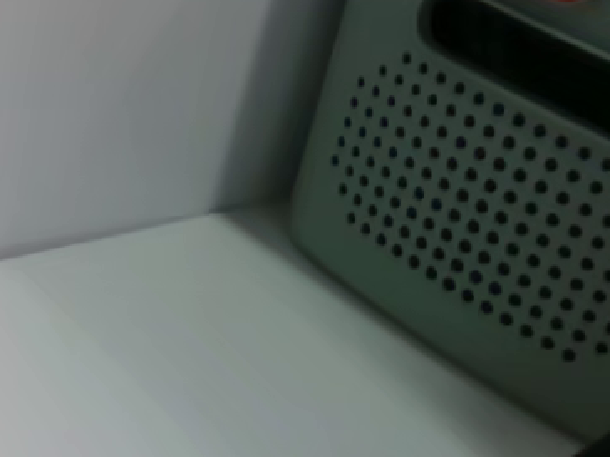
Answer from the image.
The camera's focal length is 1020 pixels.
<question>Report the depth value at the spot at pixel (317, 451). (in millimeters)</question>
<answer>379 mm</answer>
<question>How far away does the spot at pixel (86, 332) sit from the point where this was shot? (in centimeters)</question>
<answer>40 cm</answer>
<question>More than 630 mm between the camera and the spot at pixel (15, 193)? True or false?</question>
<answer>false</answer>
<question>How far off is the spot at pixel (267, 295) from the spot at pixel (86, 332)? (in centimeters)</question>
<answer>10 cm</answer>
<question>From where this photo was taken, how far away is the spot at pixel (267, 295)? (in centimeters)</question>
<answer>47 cm</answer>
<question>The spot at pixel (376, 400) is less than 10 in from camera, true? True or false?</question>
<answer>false</answer>
